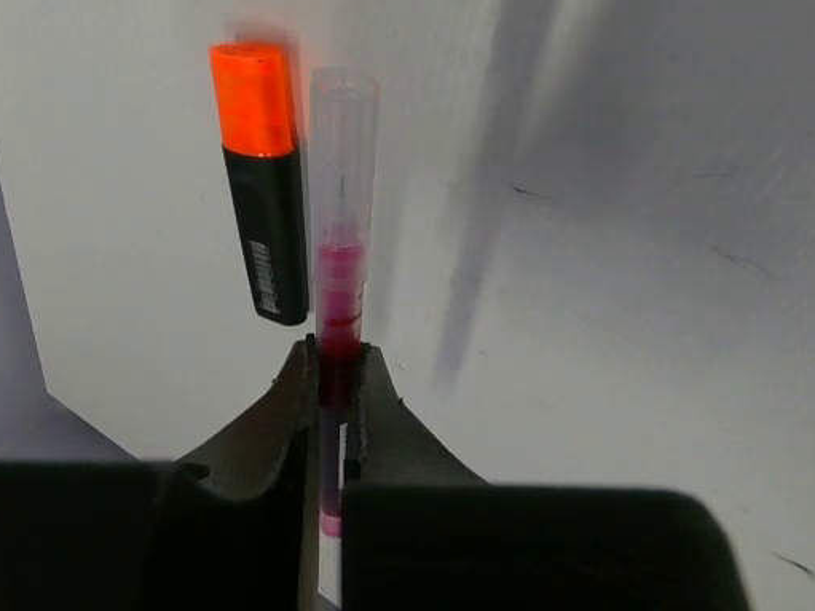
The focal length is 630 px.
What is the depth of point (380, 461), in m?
0.081
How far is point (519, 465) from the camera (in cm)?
23.6
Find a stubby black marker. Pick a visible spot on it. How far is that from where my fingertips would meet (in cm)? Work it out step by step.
Where the fingertips would meet: pixel (346, 359), depth ≈ 14.9 cm
Stubby black marker: pixel (251, 72), depth ≈ 19.1 cm
Ahead = object depth - fingertip depth = 19.1 - 14.9 = 4.2 cm
Right of the fingertips ≈ -3.1 cm
Down from the fingertips ≈ -8.3 cm
Total distance = √(ahead² + right² + down²) = √(4.2² + (-3.1)² + (-8.3)²) = 9.8 cm
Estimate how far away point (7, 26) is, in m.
0.266
